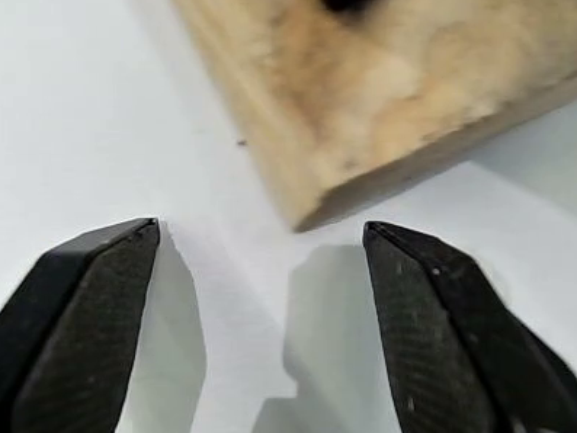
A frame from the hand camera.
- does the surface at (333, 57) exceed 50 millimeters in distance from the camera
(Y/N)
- Y
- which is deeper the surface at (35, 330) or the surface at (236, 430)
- Farther: the surface at (236, 430)
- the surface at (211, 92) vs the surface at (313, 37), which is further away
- The surface at (211, 92) is the more distant one.
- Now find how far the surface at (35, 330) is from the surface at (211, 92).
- I get 78 millimeters.
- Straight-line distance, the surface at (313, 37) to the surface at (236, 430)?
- Somewhere around 89 millimeters.
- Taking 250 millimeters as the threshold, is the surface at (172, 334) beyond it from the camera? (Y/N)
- N
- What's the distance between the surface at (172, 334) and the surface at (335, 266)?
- I get 43 millimeters.
